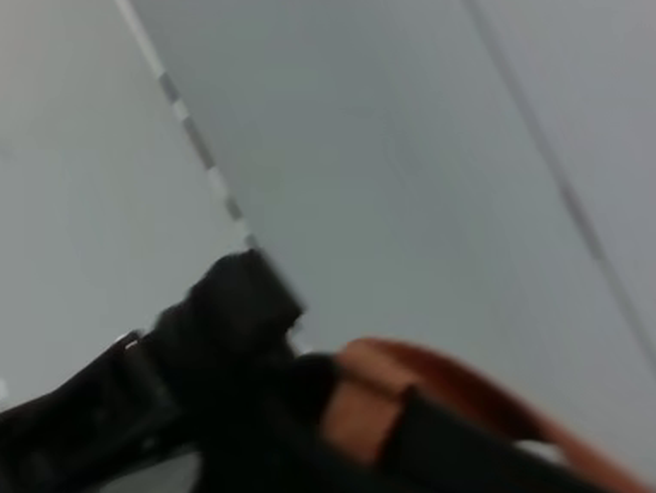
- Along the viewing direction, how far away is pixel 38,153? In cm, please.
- 88.4 centimetres
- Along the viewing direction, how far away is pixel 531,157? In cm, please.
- 64.3 centimetres
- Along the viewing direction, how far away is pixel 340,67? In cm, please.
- 73.9 centimetres
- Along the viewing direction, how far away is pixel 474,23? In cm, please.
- 62.6 centimetres
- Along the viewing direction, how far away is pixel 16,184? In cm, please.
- 87.3 centimetres
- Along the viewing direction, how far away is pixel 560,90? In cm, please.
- 60.1 centimetres
